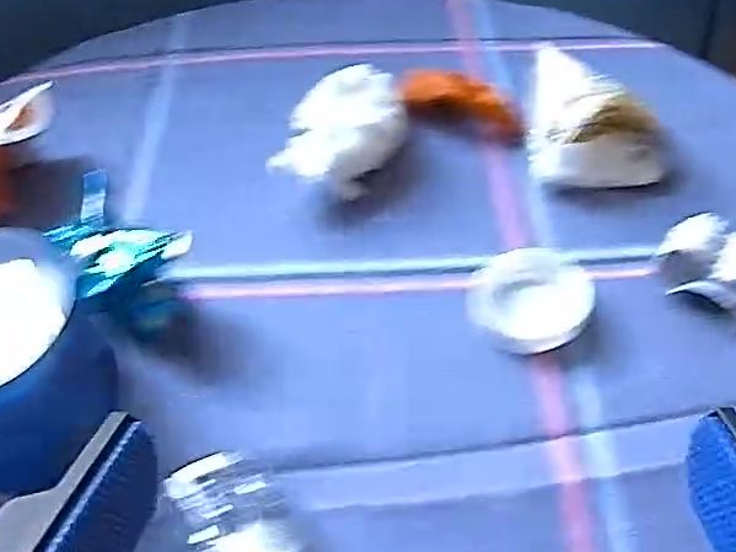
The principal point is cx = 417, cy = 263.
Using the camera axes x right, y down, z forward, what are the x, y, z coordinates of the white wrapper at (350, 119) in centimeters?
(-2.9, -4.7, 31.6)
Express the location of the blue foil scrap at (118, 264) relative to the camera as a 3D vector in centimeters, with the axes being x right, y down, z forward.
(-10.6, 1.2, 25.4)
